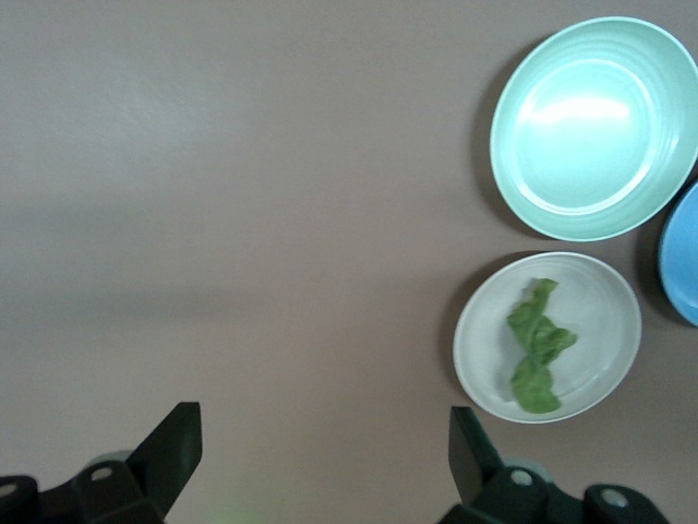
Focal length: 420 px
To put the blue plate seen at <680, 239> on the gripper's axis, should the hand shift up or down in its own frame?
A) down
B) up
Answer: B
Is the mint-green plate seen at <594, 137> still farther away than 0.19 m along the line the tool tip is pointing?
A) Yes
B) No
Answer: A
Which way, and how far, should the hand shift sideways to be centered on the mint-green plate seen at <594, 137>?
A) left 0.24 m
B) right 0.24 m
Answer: B
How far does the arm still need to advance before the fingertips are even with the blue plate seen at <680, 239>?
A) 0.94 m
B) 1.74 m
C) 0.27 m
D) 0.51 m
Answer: C
